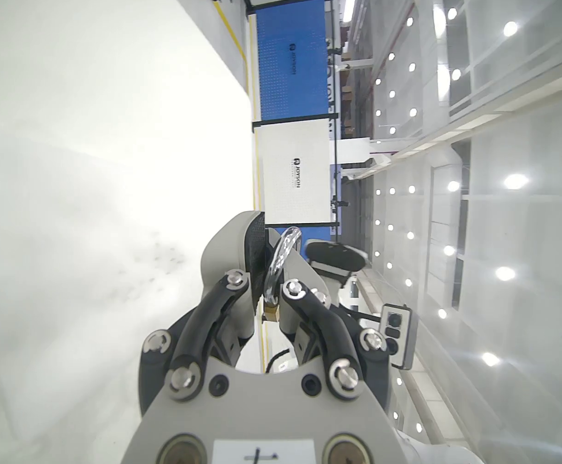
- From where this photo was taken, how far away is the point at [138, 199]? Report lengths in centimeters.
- It's about 22.3 cm away.
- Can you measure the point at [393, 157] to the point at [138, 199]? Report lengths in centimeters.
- Somewhere around 1198.7 cm.
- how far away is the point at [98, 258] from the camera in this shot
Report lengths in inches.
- Roughly 7.0 in.
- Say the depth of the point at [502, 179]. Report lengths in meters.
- Estimated at 6.377 m.
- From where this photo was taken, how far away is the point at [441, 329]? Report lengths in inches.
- It's 314.8 in away.
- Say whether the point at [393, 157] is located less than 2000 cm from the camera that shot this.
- Yes.
